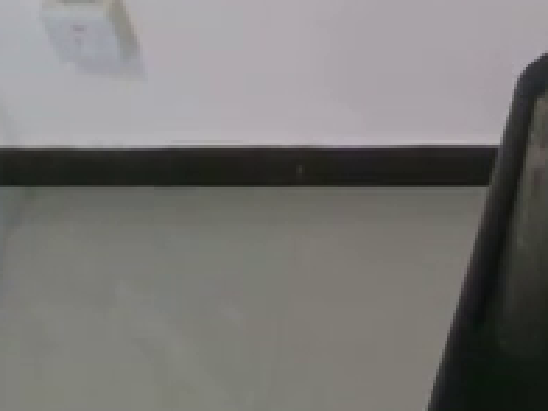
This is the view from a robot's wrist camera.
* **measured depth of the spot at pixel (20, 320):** 1162 mm
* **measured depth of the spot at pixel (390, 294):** 1087 mm
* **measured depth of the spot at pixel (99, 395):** 1089 mm
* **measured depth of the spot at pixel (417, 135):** 1097 mm
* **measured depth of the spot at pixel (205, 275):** 1148 mm
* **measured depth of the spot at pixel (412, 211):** 1144 mm
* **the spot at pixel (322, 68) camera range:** 1031 mm
